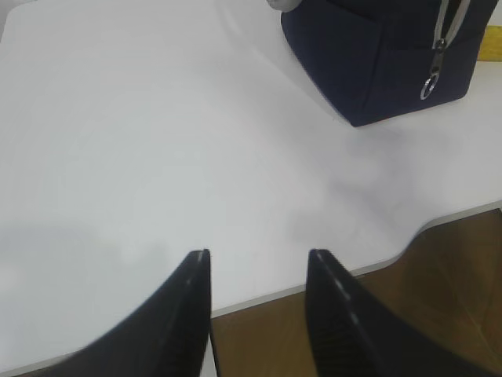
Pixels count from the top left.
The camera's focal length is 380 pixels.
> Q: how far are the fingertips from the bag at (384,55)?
0.308 m
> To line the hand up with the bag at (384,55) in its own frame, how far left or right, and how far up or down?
0.121 m right / 0.047 m up
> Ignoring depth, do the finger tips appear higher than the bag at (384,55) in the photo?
no
